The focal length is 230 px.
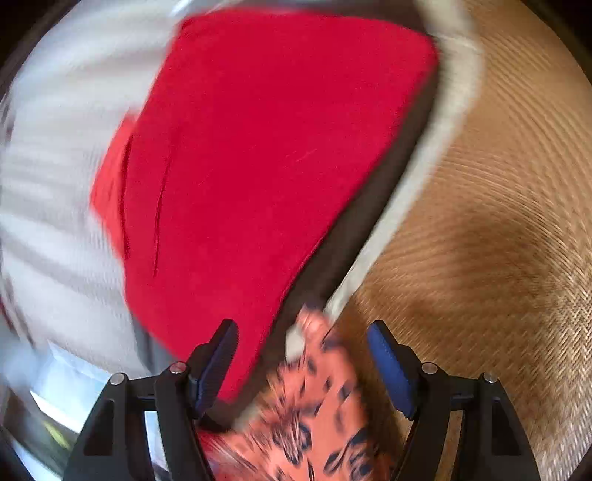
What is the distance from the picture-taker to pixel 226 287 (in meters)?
0.436

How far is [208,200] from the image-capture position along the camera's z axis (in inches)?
14.85

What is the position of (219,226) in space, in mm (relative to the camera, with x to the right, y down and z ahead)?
(-140, -60, 388)

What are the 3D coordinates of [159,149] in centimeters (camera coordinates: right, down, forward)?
(-29.4, -23.4, 37.4)

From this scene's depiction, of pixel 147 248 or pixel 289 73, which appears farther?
pixel 147 248

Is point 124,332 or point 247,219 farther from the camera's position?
point 124,332

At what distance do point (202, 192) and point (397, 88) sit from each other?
35.9 cm

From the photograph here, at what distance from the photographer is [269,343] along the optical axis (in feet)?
1.512

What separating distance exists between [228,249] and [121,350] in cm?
119.6

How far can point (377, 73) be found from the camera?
0.220 m

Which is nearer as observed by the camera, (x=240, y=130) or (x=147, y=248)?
(x=240, y=130)

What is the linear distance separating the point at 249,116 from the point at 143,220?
1.228 ft

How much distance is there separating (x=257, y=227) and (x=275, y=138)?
145 mm

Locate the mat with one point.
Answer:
[481, 241]

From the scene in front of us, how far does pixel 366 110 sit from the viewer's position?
247 millimetres

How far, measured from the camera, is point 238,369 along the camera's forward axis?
20.60 inches

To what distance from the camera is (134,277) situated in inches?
23.38

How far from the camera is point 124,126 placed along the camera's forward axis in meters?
0.540
